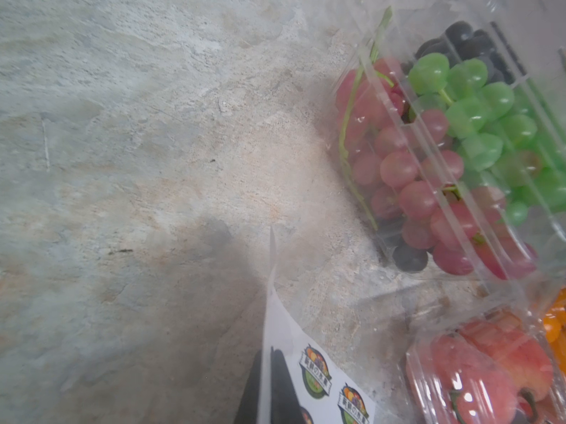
sensor-to-white sticker sheet near x=293, y=344 distance	10.3 centimetres
relative depth the surface at x=369, y=198 wrt the surface at x=96, y=93	3.4 centimetres
larger camera distance the surface at x=311, y=317 or the surface at x=52, y=280	The surface at x=311, y=317
the surface at x=73, y=97 camera distance	10.5 centimetres
farther from viewpoint the surface at x=163, y=361 vs the surface at x=330, y=343	The surface at x=330, y=343
the white sticker sheet near x=293, y=344 ↔ the surface at x=52, y=280 distance	9.8 centimetres
3D dist the surface at x=369, y=198 to the surface at x=330, y=343	7.9 centimetres
